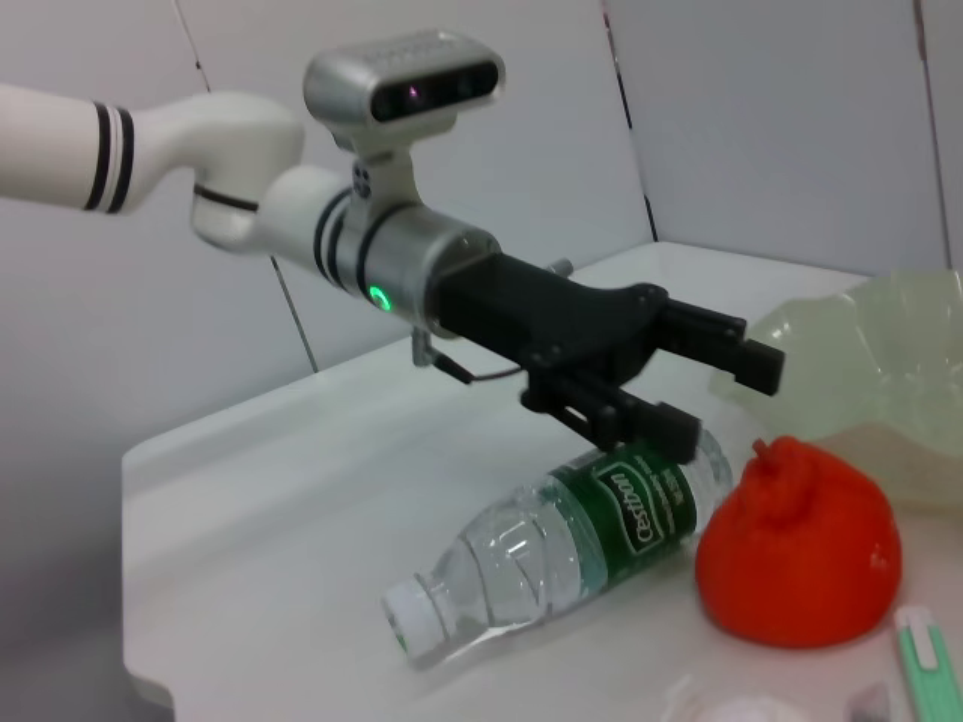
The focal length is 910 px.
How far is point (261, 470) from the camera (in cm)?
71.0
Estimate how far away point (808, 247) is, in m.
0.78
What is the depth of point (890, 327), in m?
0.55
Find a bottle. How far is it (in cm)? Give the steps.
Pixel: (572, 542)
Edges: (395, 632), (724, 451)
Apparent size = √((724 − 395)² + (632 − 451)²) = 376 px
Physical size ≈ 18.0 cm
Distance from the camera = focal length × physical size / apparent size = 910 × 18.0 / 376 = 43.6 cm
